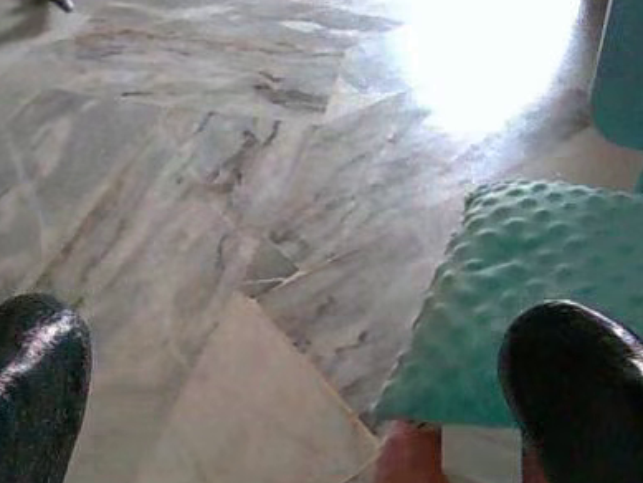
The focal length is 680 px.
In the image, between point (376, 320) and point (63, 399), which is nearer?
point (63, 399)

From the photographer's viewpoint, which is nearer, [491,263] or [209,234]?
[491,263]

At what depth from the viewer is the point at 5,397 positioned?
6.8 centimetres

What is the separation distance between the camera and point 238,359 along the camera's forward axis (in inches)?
38.41

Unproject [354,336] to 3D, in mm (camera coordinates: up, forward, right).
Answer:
(-144, 1014, 48)

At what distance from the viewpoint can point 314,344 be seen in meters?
1.001

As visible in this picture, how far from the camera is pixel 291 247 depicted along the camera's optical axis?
115.0cm

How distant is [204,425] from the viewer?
0.894 metres

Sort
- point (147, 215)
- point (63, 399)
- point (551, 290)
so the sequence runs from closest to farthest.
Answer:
point (63, 399) < point (551, 290) < point (147, 215)

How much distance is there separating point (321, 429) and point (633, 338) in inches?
33.44

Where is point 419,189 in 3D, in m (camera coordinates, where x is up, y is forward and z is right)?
(0.094, 1.266, 0.176)

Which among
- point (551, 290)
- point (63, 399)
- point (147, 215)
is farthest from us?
point (147, 215)

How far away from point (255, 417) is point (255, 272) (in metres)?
0.276

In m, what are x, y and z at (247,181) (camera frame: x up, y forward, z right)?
(0.113, 1.273, -0.143)

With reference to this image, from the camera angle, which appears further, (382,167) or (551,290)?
(382,167)

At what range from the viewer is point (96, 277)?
1.086m

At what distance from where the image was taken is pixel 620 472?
7.7cm

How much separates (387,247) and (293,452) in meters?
0.416

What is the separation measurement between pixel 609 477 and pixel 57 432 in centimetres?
6.8

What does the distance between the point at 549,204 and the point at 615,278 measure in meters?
0.091

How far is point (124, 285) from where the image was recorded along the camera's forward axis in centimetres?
107.6

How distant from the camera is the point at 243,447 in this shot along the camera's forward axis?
2.870 feet

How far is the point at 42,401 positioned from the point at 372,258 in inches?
41.91
